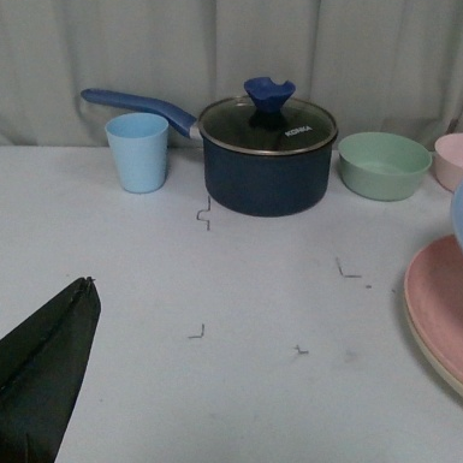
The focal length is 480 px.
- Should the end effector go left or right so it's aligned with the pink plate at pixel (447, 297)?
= right
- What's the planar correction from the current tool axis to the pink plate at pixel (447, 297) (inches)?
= 7.3 to the right / 9.7 down
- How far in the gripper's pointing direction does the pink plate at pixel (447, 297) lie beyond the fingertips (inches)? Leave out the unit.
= 9.9
